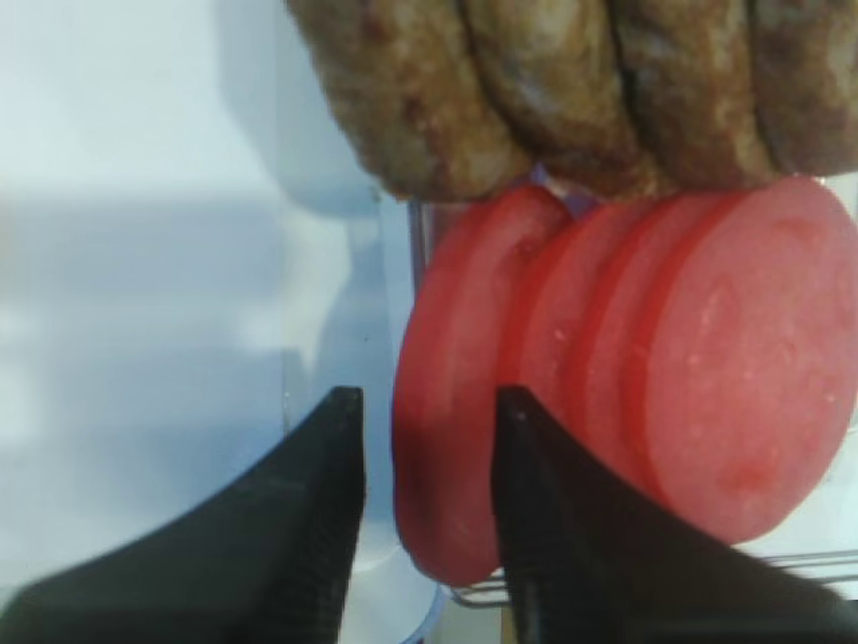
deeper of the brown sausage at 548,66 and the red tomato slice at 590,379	The red tomato slice
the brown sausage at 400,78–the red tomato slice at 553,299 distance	6 centimeters
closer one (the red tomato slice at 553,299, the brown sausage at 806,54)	The brown sausage
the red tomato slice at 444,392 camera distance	11 centimeters
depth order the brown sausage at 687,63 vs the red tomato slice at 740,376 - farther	The red tomato slice
